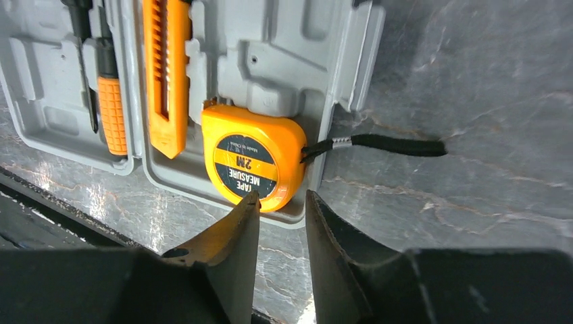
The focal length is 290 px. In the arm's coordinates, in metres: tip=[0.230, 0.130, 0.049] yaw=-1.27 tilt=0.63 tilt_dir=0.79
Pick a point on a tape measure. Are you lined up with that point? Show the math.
Tape measure: pixel (253, 143)
Going straight down, the gripper lands at: (290, 187)
Offset right in the image ≈ -0.020 m
Offset up in the image ≈ 0.024 m
Image right, in the arm's axes = (cos(yaw), sin(yaw)) = (cos(-1.27), sin(-1.27)) = (0.296, -0.955)
Image up, in the arm's axes = (-sin(yaw), cos(yaw)) = (0.955, 0.296)
Move = offset right · image right + offset up · image up = -0.020 · (0.296, -0.955) + 0.024 · (0.955, 0.296) = (0.017, 0.026) m
Target = tip + move = (0.230, 0.130) + (0.017, 0.026) = (0.247, 0.156) m
Length of the move = √(0.017² + 0.026²) = 0.031 m
Lined up (within 0.02 m)? 0.031 ≥ 0.02, so no
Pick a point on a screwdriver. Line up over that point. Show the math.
Screwdriver: pixel (80, 18)
Going straight down, the gripper lands at: (290, 187)
Offset right in the image ≈ -0.144 m
Offset up in the image ≈ 0.092 m
Image right, in the arm's axes = (cos(yaw), sin(yaw)) = (cos(-1.27), sin(-1.27)) = (0.296, -0.955)
Image up, in the arm's axes = (-sin(yaw), cos(yaw)) = (0.955, 0.296)
Move = offset right · image right + offset up · image up = -0.144 · (0.296, -0.955) + 0.092 · (0.955, 0.296) = (0.045, 0.165) m
Target = tip + move = (0.230, 0.130) + (0.045, 0.165) = (0.275, 0.295) m
Length of the move = √(0.045² + 0.165²) = 0.171 m
Lined up before moving (within 0.02 m)? 0.171 ≥ 0.02, so no
